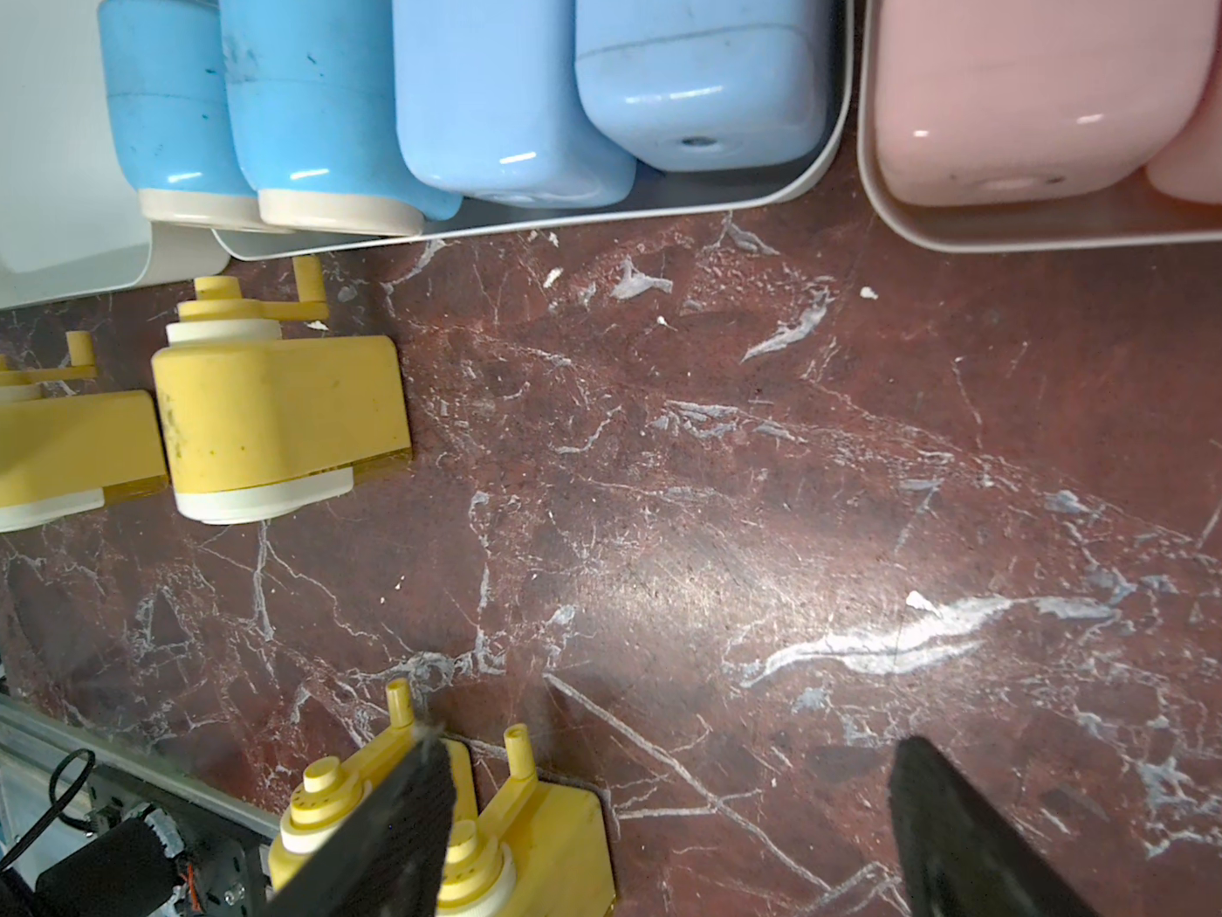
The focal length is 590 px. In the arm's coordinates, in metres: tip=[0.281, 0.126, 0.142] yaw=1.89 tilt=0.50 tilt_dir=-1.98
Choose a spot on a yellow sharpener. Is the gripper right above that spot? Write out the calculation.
Yellow sharpener: at (38, 459)
Where the gripper would land: (807, 533)
Offset right in the picture ~ -0.400 m
Offset up in the picture ~ 0.003 m
Picture right, in the arm's axes = (cos(yaw), sin(yaw)) = (cos(1.89), sin(1.89)) = (-0.314, 0.949)
Picture up, in the arm's axes = (-sin(yaw), cos(yaw)) = (-0.949, -0.314)
Move = offset right * picture right + offset up * picture up = -0.400 * (-0.314, 0.949) + 0.003 * (-0.949, -0.314) = (0.123, -0.381) m
Goal = tip + move = (0.281, 0.126) + (0.123, -0.381) = (0.404, -0.255) m
Distance to move = sqrt(0.123**2 + (-0.381)**2) = 0.400 m
Lined up (within 0.02 m)? 0.400 >= 0.02, so no
